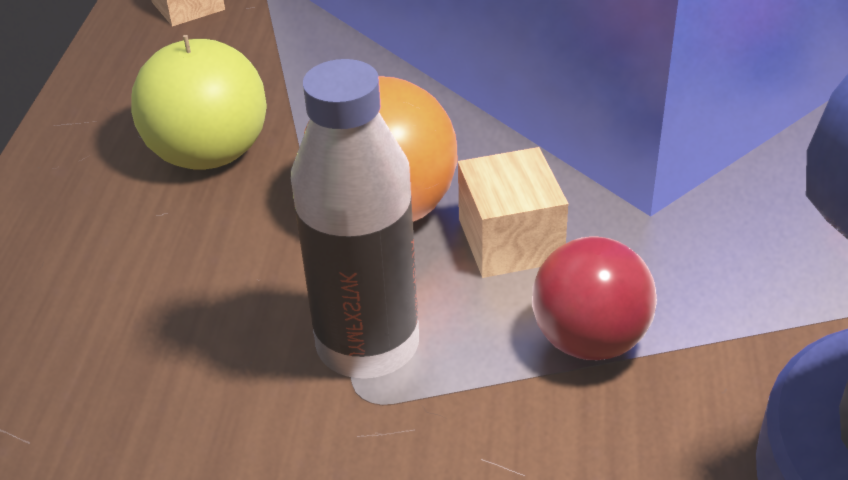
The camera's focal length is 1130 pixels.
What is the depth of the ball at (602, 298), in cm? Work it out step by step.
True size ≈ 5.5 cm
Edges: (532, 298), (656, 298)
Size in pixels = 656 - 532 = 124 px
Depth = focal length · true size / size in pixels = 1130 · 5.5 / 124 = 50.1 cm
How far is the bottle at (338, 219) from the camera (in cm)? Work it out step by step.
True size ≈ 4.9 cm
Edges: (297, 222), (411, 214)
Size in pixels = √((411 - 297)² + (222 - 214)²) = 114 px
Depth = focal length · true size / size in pixels = 1130 · 4.9 / 114 = 48.6 cm
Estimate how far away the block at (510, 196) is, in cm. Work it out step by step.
True size ≈ 6.1 cm
Edges: (502, 153), (524, 269)
Size in pixels = √((524 - 502)² + (269 - 153)²) = 118 px
Depth = focal length · true size / size in pixels = 1130 · 6.1 / 118 = 58.4 cm
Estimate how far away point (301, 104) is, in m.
0.692
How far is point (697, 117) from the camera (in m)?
0.581
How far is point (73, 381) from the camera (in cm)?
53.1
